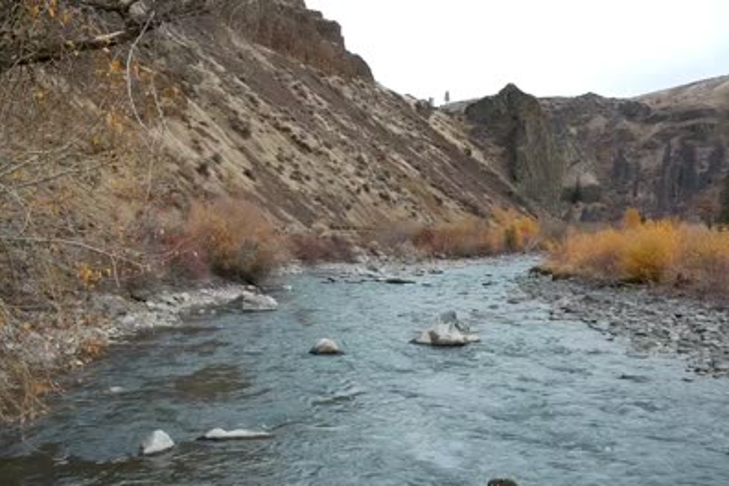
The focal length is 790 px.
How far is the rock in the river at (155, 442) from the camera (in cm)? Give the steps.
Endpoints: (140, 452), (175, 442)
Physical span ≈ 39.4 cm
Apparent span = √((175 - 140)² + (452 - 442)²) = 36 px
Distance = focal length · physical span / apparent span = 790 · 39.4 / 36 = 864.6 cm
